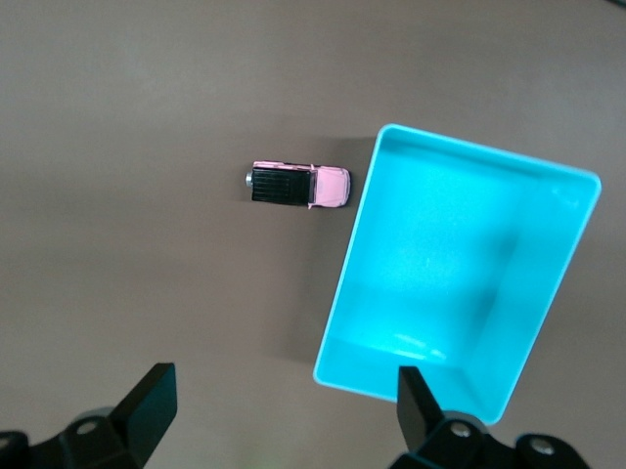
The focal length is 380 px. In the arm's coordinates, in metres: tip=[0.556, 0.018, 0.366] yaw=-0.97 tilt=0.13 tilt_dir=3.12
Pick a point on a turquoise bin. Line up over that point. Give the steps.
Turquoise bin: pixel (468, 230)
Going straight down, the gripper lands at: (324, 221)
Gap right in the image ≈ 0.193 m
Gap up in the image ≈ -0.011 m
Image right, in the arm's axes = (cos(yaw), sin(yaw)) = (cos(-0.97), sin(-0.97)) = (0.565, -0.825)
Image up, in the arm's axes = (-sin(yaw), cos(yaw)) = (0.825, 0.565)
Move = gap right * image right + gap up * image up = 0.193 * (0.565, -0.825) + (-0.011) * (0.825, 0.565) = (0.100, -0.165) m
Goal = tip + move = (0.556, 0.018) + (0.100, -0.165) = (0.656, -0.147) m
Length of the move = sqrt(0.100^2 + (-0.165)^2) = 0.193 m
Lined up already (within 0.02 m)? 0.193 >= 0.02, so no
